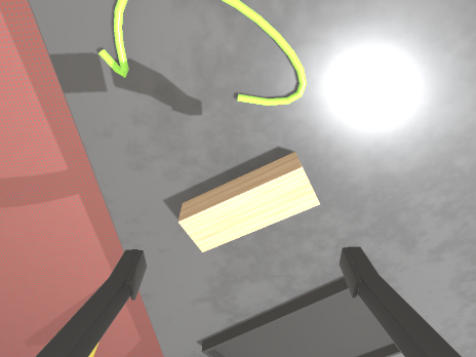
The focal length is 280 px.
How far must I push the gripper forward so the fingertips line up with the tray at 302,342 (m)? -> 0.139
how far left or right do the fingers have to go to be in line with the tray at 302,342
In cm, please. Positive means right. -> 9.3
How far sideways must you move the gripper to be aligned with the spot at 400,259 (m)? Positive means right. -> 0.195
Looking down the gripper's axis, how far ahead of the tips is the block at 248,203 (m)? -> 0.109
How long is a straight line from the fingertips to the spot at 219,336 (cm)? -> 32.8
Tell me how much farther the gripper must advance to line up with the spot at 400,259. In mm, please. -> 144
